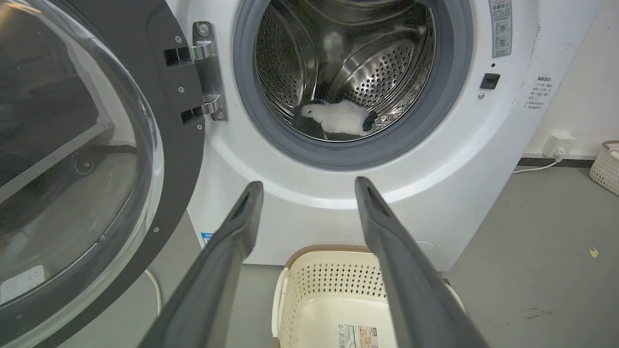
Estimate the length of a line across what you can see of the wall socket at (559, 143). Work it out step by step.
Physical size ≈ 10.3 cm
Edges: (552, 156), (565, 134)
Apparent size = √((565 - 552)² + (156 - 134)²) = 26 px
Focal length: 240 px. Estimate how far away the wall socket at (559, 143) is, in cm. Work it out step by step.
Depth = focal length × physical size / apparent size = 240 × 10.3 / 26 = 95.1 cm
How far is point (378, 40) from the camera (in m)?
0.630
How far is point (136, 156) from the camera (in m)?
0.259
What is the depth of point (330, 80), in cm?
69.9
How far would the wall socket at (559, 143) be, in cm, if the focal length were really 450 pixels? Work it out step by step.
Depth = focal length × physical size / apparent size = 450 × 10.3 / 26 = 178.3 cm
